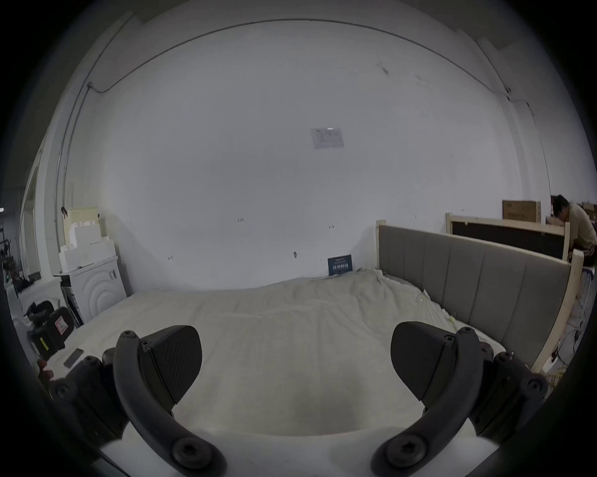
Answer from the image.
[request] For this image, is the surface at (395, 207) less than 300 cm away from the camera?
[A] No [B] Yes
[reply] B
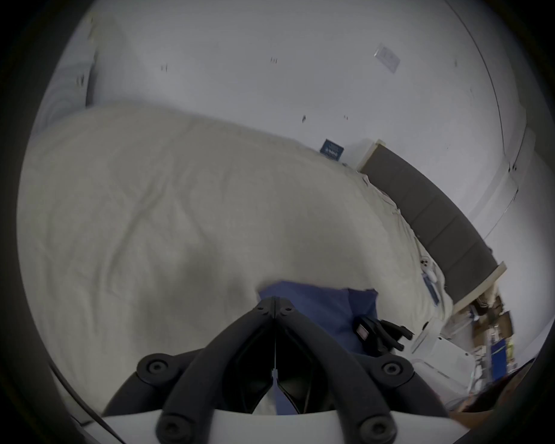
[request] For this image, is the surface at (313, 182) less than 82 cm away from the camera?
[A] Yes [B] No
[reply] A
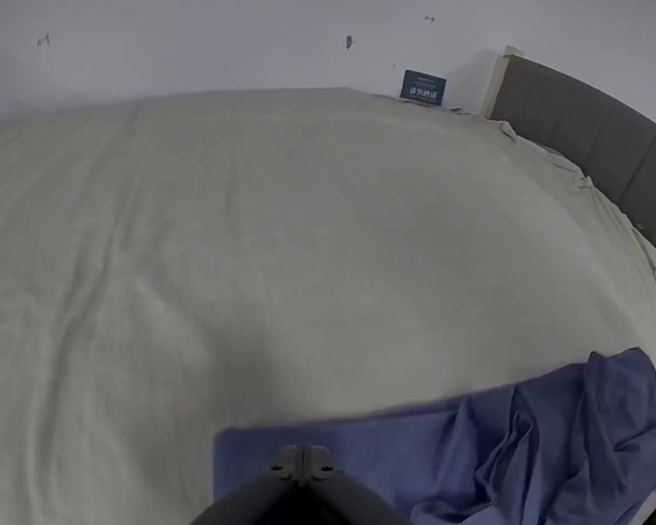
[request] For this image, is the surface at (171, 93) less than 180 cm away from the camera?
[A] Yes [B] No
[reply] A
